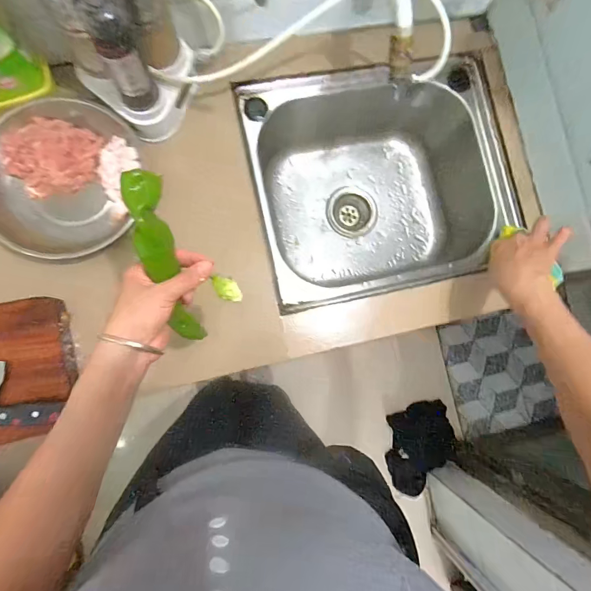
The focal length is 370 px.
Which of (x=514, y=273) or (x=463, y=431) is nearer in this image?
(x=514, y=273)

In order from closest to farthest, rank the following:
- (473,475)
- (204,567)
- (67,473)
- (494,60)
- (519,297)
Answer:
(204,567) → (67,473) → (519,297) → (494,60) → (473,475)

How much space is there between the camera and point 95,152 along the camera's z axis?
53.7 cm

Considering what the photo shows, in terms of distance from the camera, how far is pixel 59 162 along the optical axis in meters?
0.511

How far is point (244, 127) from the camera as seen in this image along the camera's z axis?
1.942 feet

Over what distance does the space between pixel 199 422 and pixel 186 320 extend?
25.7 centimetres

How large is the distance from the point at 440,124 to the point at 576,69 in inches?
9.50

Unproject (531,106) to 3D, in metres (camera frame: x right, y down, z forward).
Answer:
(0.369, -0.295, 0.573)

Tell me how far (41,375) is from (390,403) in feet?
3.893

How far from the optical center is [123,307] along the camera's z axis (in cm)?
35.1

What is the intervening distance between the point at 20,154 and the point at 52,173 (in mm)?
61

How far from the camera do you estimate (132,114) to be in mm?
499

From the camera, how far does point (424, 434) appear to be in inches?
53.76

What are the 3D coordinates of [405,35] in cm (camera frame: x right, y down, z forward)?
(13.5, -31.7, 44.9)

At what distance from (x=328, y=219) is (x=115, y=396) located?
0.568 meters

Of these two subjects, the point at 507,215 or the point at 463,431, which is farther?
the point at 463,431

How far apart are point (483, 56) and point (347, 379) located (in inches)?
41.75

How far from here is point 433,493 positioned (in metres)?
1.319

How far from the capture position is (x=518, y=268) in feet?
1.516

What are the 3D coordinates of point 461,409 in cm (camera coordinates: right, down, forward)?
(65.8, 45.2, 145.1)

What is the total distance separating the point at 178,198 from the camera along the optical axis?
721mm

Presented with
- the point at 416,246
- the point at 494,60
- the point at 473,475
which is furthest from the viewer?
the point at 473,475

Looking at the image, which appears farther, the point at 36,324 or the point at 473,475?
the point at 473,475
